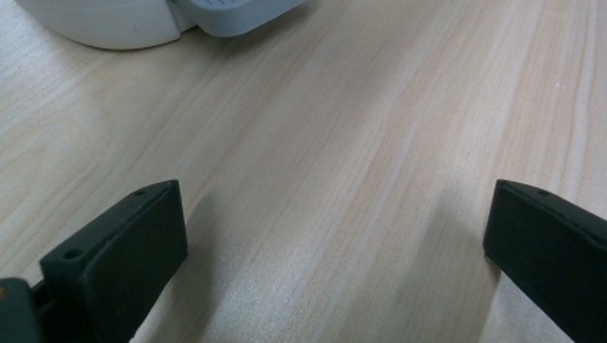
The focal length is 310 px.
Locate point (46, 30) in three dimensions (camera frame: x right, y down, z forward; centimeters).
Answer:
(-11.9, -6.5, 14.2)

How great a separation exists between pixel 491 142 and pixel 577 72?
59 millimetres

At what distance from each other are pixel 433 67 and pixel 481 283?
0.089 m

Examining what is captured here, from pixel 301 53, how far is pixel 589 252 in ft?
0.384

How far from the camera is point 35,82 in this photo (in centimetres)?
12.9

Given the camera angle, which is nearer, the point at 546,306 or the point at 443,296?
the point at 546,306

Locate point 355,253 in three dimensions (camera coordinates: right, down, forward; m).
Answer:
(0.016, 0.026, 0.097)

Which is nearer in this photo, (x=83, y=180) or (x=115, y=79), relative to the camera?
(x=83, y=180)

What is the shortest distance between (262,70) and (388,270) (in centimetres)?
9.3

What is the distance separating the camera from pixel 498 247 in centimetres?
8.0

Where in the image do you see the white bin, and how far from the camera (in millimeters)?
[108,22], 120 millimeters

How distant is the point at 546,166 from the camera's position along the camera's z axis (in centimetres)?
11.2

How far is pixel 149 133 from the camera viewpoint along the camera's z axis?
0.117m

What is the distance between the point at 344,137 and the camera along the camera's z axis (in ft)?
0.385

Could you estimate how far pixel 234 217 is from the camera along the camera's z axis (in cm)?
10.3

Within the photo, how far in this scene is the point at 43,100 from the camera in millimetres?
124

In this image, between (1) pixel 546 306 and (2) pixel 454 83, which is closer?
(1) pixel 546 306

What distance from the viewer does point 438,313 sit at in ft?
0.294
